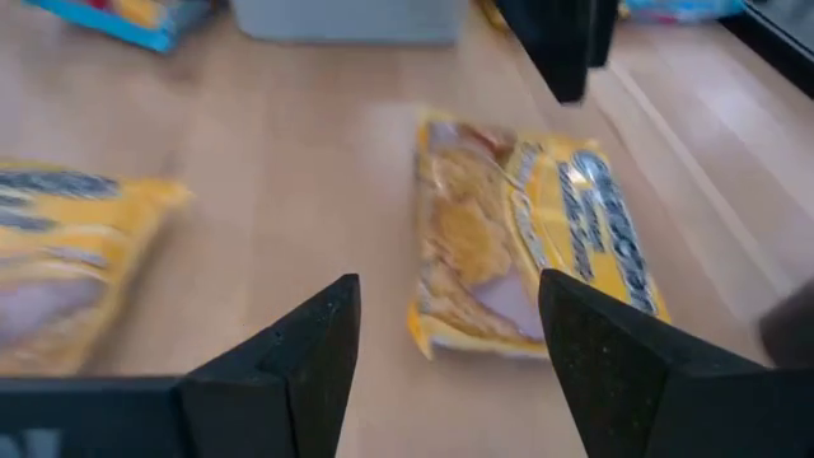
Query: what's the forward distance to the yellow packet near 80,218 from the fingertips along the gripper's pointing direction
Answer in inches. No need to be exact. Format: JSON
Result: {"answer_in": 3}
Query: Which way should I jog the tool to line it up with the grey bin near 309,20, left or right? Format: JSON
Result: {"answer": "left"}
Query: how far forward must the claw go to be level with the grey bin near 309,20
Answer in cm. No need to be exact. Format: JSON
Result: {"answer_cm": 25}
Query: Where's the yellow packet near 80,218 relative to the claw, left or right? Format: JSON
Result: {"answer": "left"}
